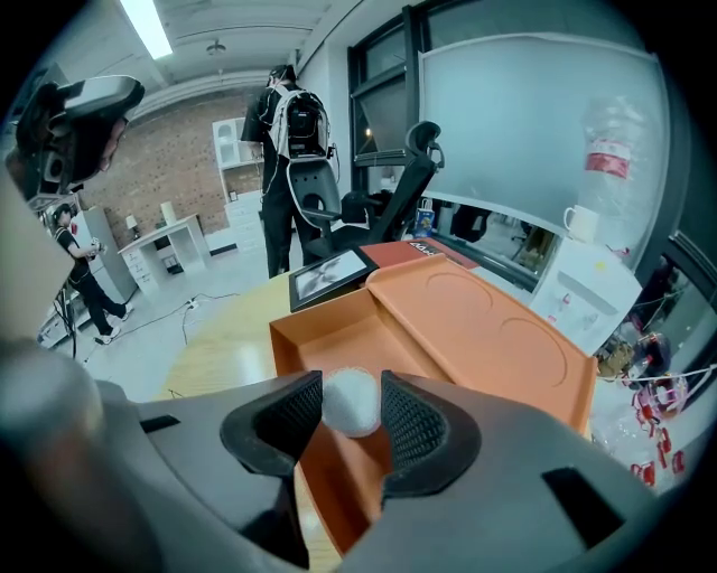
Distance of the small white ball located at (350, 400) from the lens?
9.6 cm.

Figure out whether the point at (203, 253) or the open orange box located at (294, 328) is nearer the camera.
The open orange box located at (294, 328).

Pick the nearer of the point at (292, 366) and the point at (272, 284).
The point at (292, 366).

Given the point at (387, 257) and the point at (418, 291), return the one closer to the camera.
The point at (418, 291).

How far from the camera would you say the point at (437, 401) is?
6.3 cm.

How far away from the viewer does the point at (368, 249) sit?
37.2 cm.

